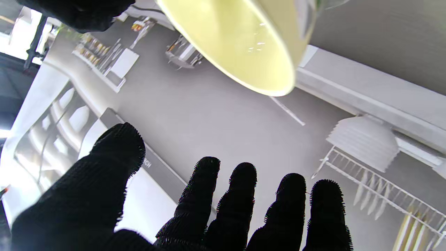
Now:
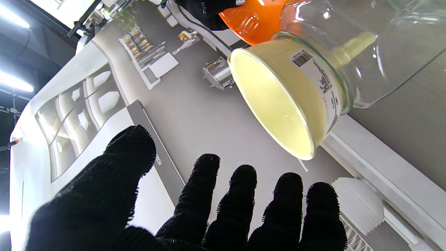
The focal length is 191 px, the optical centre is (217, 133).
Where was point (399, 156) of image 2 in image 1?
[397, 78]
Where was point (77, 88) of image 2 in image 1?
[46, 116]
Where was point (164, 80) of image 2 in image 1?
[130, 77]
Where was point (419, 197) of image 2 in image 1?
[430, 114]
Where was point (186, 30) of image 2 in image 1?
[138, 19]
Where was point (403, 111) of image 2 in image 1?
[390, 19]
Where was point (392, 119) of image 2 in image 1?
[379, 36]
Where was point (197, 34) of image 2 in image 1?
[150, 19]
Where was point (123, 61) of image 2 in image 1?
[83, 73]
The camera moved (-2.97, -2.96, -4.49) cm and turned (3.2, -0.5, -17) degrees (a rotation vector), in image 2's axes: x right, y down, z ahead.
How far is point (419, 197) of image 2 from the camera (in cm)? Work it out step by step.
In image 1: (430, 114)
Lens distortion: too large to triangulate
Estimated depth ≈ 36.7 cm
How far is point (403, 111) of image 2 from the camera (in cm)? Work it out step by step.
In image 1: (390, 19)
Lens distortion: small
Without the rotation = (390, 19) rotated by (-3.2, 0.5, 17) degrees = (413, 86)
Shift in y = 86 − 111 = -25 px
Pixels from centre = 86 − 133 = -47 px
Depth = (focal length × move down − pixels from centre × move ahead) ÷ shift = (191 × (-2.96) − (-47) × (-4.49)) ÷ (-25) = (-565.36 − 211.03) ÷ (-25) = -776.39 ÷ (-25) = 31.1 cm
